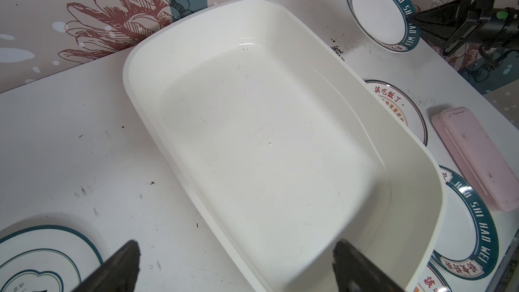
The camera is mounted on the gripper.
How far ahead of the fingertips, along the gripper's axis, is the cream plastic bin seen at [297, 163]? Still 23.9 centimeters.
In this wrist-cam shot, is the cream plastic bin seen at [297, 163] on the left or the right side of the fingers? Easy: right.
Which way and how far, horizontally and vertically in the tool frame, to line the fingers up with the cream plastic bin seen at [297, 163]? It's 11.5 centimeters right and 11.7 centimeters down in the gripper's frame.
